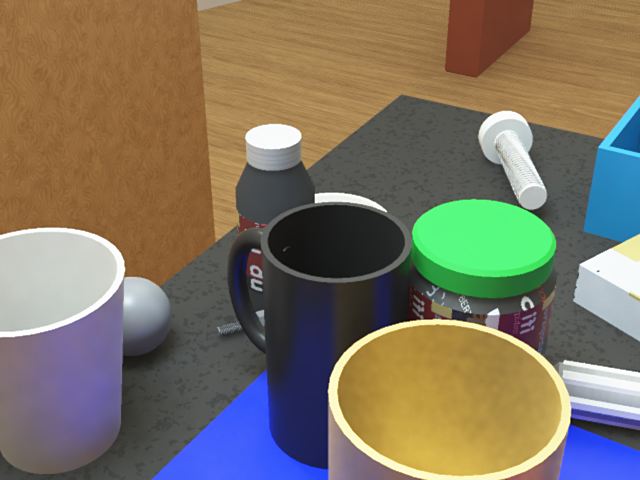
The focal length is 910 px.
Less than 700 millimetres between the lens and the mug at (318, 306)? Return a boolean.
True

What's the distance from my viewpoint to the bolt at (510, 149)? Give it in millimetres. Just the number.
647

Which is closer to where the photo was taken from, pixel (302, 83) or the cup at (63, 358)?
cup at (63, 358)

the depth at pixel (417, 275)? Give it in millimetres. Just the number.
412

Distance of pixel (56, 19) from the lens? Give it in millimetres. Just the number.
728

